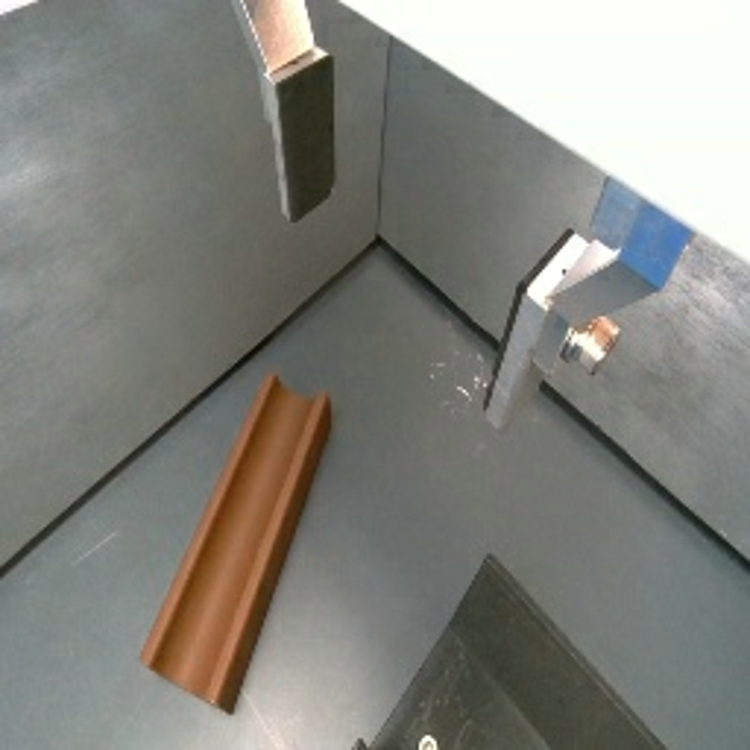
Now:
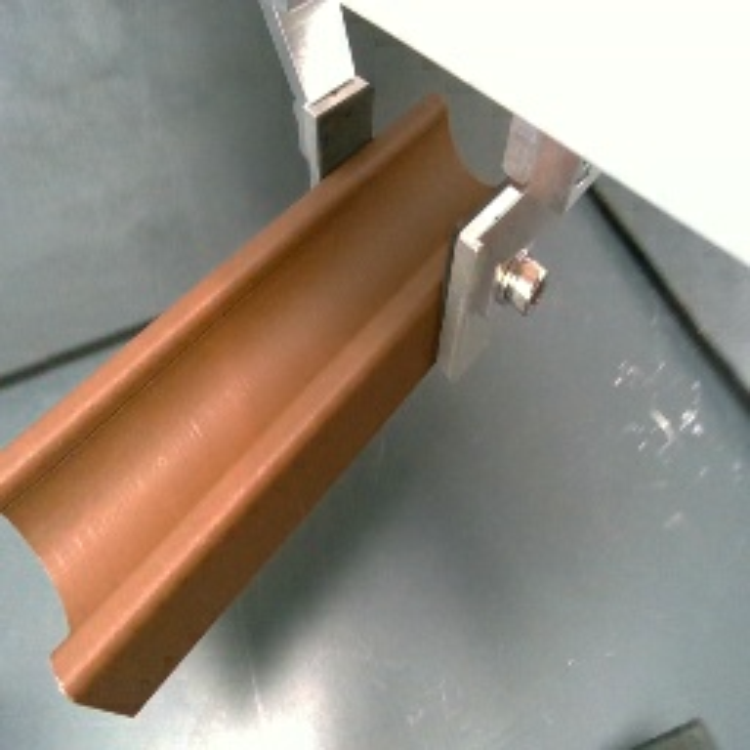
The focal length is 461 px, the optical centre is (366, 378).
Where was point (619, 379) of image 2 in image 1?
[433, 373]
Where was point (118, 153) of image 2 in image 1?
[48, 370]
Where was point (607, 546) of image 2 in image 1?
[443, 482]
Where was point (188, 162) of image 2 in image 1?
[103, 353]
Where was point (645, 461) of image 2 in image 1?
[457, 419]
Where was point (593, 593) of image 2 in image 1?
[439, 515]
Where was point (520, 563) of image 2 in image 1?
[392, 519]
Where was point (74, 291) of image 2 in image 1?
[34, 483]
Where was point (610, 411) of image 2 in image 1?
[431, 397]
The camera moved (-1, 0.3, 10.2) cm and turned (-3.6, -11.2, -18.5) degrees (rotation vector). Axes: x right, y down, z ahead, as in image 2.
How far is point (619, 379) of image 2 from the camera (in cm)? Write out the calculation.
Same point in image 1: (433, 373)
Lens distortion: small
Without the rotation = (433, 373) rotated by (3.6, 11.2, 18.5) degrees = (530, 381)
Parallax in x = 530 - 619 = -89 px
Pixels from centre = 530 - 366 = 164 px
Depth = (focal length · move right - pixels from centre · move ahead) / parallax = (461 · (-1) - 164 · 10.2) / (-89) = (-461 - 1672.8) / (-89) = -2133.8 / (-89) = 24.0 cm
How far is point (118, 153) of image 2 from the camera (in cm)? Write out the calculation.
Same point in image 1: (48, 370)
Lens distortion: small, but non-square pixels can throw off triangulation
Depth by eye ≈ 21.5 cm
